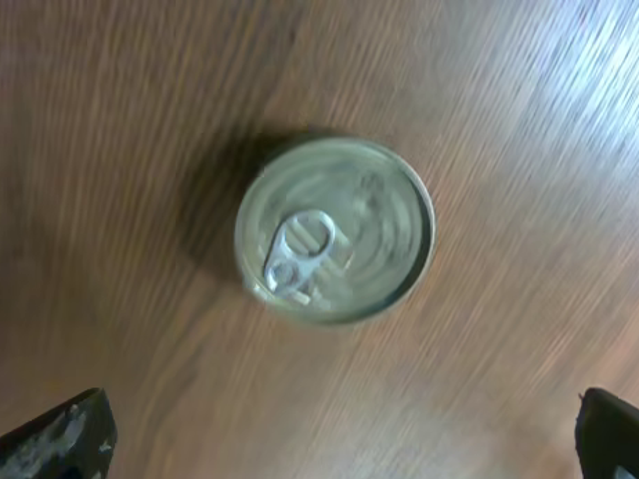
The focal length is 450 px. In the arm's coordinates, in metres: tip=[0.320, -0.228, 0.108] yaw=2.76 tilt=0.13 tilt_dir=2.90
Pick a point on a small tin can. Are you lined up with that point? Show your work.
Small tin can: pixel (335, 222)
Going straight down, the gripper lands at: (321, 249)
Error right in the image ~ 0.006 m
Error up in the image ~ 0.010 m
Image right, in the arm's axes = (cos(yaw), sin(yaw)) = (cos(2.76), sin(2.76)) = (-0.928, 0.372)
Image up, in the arm's axes = (-sin(yaw), cos(yaw)) = (-0.372, -0.928)
Move = error right * image right + error up * image up = 0.006 * (-0.928, 0.372) + 0.010 * (-0.372, -0.928) = (-0.009, -0.007) m
Target = tip + move = (0.320, -0.228) + (-0.009, -0.007) = (0.311, -0.235) m
Distance to move = sqrt((-0.009)**2 + (-0.007)**2) = 0.011 m
Lined up (within 0.02 m)? 0.011 < 0.02, so yes
